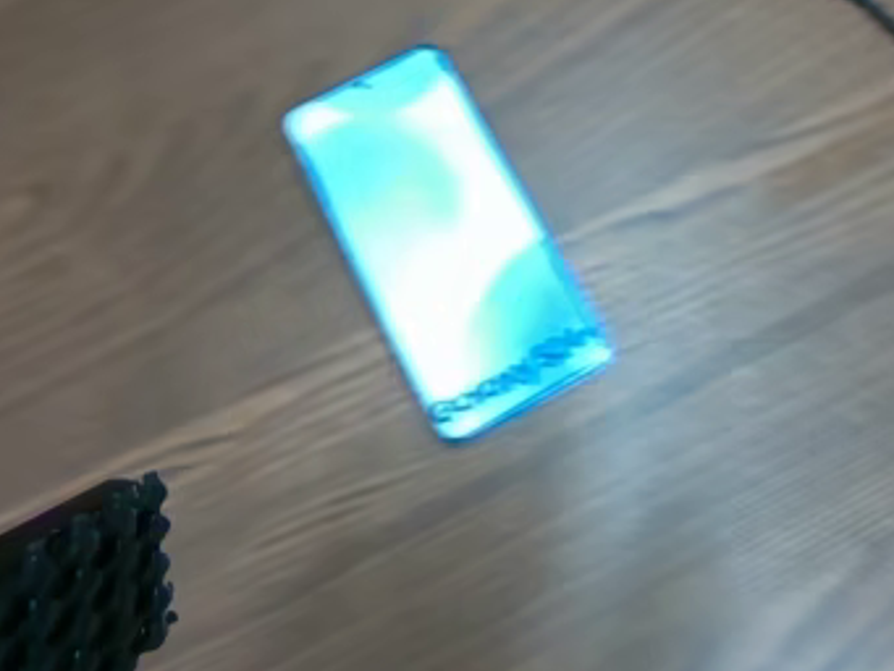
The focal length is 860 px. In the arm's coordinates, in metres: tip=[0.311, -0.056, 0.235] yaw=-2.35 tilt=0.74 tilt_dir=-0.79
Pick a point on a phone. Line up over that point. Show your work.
Phone: at (473, 292)
Where the gripper would land: (552, 492)
Error right in the image ≈ -0.032 m
Error up in the image ≈ 0.077 m
Image right, in the arm's axes = (cos(yaw), sin(yaw)) = (cos(-2.35), sin(-2.35)) = (-0.703, -0.711)
Image up, in the arm's axes = (-sin(yaw), cos(yaw)) = (0.711, -0.703)
Move = error right × image right + error up × image up = -0.032 × (-0.703, -0.711) + 0.077 × (0.711, -0.703) = (0.077, -0.031) m
Target = tip + move = (0.311, -0.056) + (0.077, -0.031) = (0.388, -0.087) m
Distance to move = √(0.077² + (-0.031)²) = 0.083 m
Lined up before the move (within 0.02 m)? 0.083 ≥ 0.02, so no
